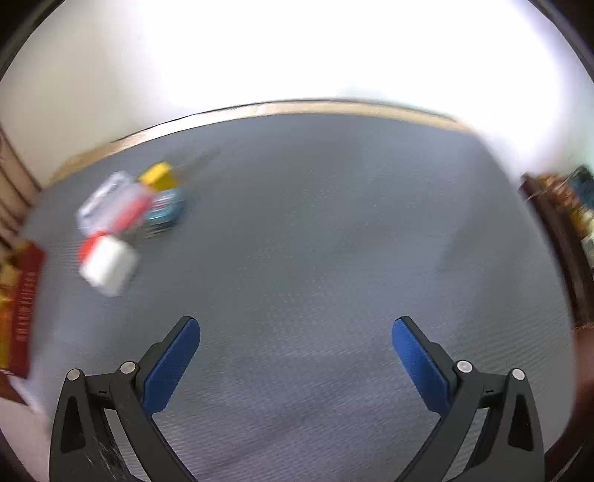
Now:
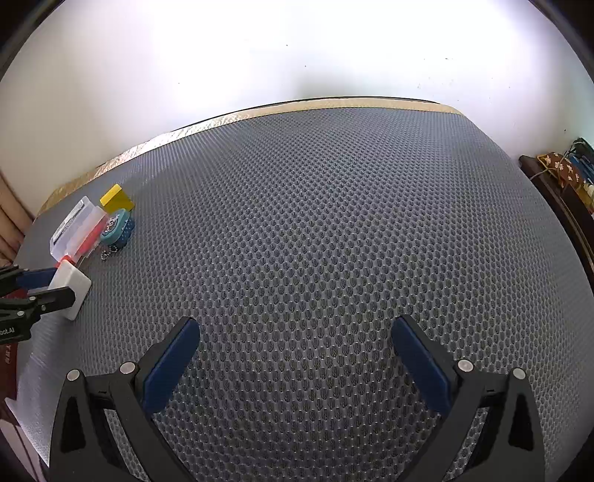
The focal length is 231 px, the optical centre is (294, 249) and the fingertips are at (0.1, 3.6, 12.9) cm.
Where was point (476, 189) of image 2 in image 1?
[478, 202]
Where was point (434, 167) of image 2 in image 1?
[445, 181]
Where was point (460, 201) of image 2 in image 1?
[464, 212]
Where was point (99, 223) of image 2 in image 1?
[140, 201]
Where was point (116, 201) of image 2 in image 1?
[164, 181]
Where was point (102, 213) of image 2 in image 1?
[143, 191]
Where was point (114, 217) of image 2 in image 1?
[165, 196]
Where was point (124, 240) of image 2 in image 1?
[175, 220]
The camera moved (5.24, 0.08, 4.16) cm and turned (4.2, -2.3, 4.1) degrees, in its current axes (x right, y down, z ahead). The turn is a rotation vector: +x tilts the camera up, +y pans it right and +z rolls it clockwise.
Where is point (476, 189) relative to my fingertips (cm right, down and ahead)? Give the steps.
Match in image 1: (478, 202)
Lens distortion: too large to triangulate
Estimated depth ≈ 17.0 cm
Right of the camera ≈ 18.2 cm
Down from the camera ≈ -6.0 cm
From the fingertips = (right, down, depth) - fingertips = (18.2, -6.0, 17.0) - (0.1, 3.6, 12.9) = (18.1, -9.6, 4.1) cm
Between the fingers? no
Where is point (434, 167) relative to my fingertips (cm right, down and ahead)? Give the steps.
Match in image 1: (445, 181)
Lens distortion: too large to triangulate
Estimated depth ≈ 19.2 cm
Right of the camera ≈ 14.3 cm
Down from the camera ≈ -8.4 cm
From the fingertips = (right, down, depth) - fingertips = (14.3, -8.4, 19.2) - (0.1, 3.6, 12.9) = (14.2, -12.0, 6.3) cm
Between the fingers? no
